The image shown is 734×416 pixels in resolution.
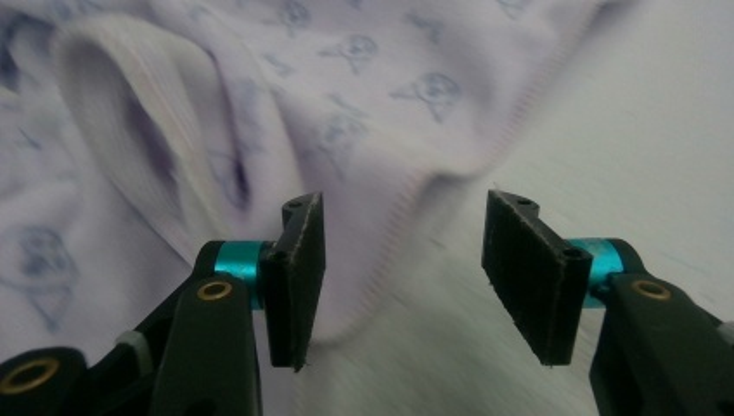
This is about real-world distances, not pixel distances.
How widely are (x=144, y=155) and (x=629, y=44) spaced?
213mm

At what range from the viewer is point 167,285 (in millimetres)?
125

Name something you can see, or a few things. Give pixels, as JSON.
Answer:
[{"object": "towel", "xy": [260, 96]}]

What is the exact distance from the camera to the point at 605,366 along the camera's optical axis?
6.7 centimetres

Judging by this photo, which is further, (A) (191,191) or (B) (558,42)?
(B) (558,42)

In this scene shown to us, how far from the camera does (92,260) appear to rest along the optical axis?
0.447ft

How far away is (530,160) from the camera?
142 mm

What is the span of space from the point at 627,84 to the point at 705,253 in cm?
7.7

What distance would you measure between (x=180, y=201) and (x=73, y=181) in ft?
0.222

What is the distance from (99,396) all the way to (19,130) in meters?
0.200

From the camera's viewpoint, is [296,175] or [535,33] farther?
[535,33]

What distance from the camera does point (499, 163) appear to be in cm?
14.3

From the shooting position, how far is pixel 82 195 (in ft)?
0.531

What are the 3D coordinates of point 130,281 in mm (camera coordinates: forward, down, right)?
(127, 25, -80)

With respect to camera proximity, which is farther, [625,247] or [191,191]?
[191,191]

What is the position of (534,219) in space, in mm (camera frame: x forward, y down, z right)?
(83, 2, 37)

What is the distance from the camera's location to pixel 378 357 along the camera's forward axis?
11.2 cm

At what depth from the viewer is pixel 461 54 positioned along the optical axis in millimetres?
177
